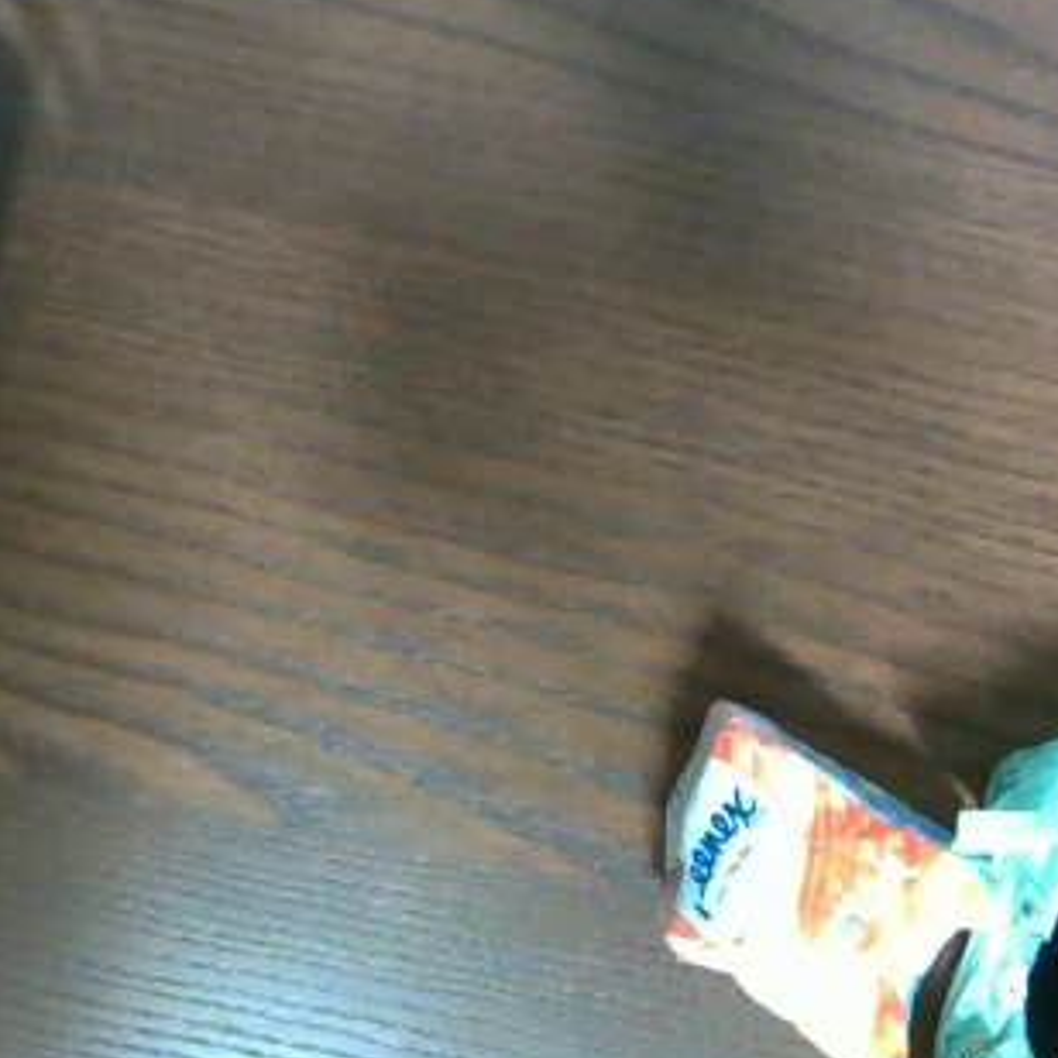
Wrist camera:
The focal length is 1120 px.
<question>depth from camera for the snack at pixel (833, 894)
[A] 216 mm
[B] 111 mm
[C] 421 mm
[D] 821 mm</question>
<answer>[A] 216 mm</answer>
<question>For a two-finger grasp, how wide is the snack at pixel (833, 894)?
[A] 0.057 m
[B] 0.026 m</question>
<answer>[A] 0.057 m</answer>
